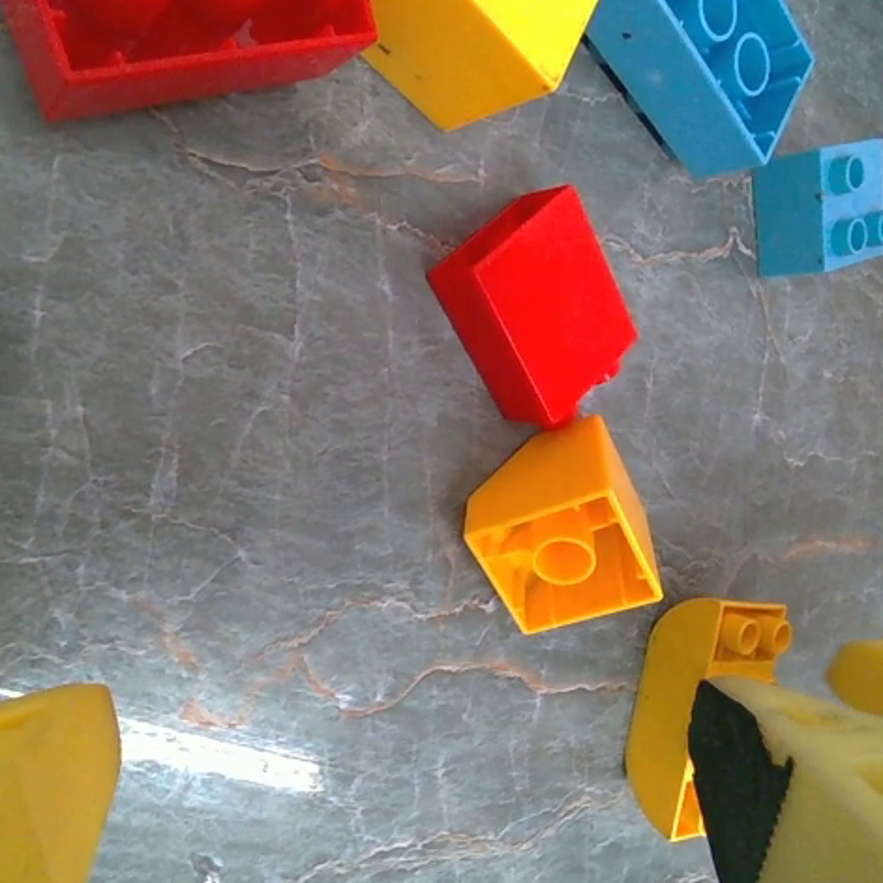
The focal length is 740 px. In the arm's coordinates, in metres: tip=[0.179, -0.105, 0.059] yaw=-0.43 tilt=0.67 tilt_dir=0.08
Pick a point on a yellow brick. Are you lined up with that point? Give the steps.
Yellow brick: at (467, 59)
Where the gripper would land if lowered vertically: (241, 603)
Error right in the image ~ 0.035 m
Error up in the image ~ 0.094 m
Image right, in the arm's axes = (cos(yaw), sin(yaw)) = (cos(-0.43), sin(-0.43)) = (0.909, -0.417)
Image up, in the arm's axes = (-sin(yaw), cos(yaw)) = (0.417, 0.909)
Move = error right * image right + error up * image up = 0.035 * (0.909, -0.417) + 0.094 * (0.417, 0.909) = (0.071, 0.071) m
Target = tip + move = (0.179, -0.105) + (0.071, 0.071) = (0.250, -0.034) m
Distance to move = sqrt(0.071**2 + 0.071**2) = 0.100 m
Lined up (within 0.02 m)? 0.100 >= 0.02, so no
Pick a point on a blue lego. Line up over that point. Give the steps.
Blue lego: at (713, 68)
Where the gripper would land if lowered vertically: (241, 603)
Error right in the image ~ 0.107 m
Error up in the image ~ 0.106 m
Image right, in the arm's axes = (cos(yaw), sin(yaw)) = (cos(-0.43), sin(-0.43)) = (0.909, -0.417)
Image up, in the arm's axes = (-sin(yaw), cos(yaw)) = (0.417, 0.909)
Move = error right * image right + error up * image up = 0.107 * (0.909, -0.417) + 0.106 * (0.417, 0.909) = (0.141, 0.052) m
Target = tip + move = (0.179, -0.105) + (0.141, 0.052) = (0.320, -0.053) m
Distance to move = sqrt(0.141**2 + 0.052**2) = 0.150 m
Lined up before the move (within 0.02 m)? 0.150 >= 0.02, so no
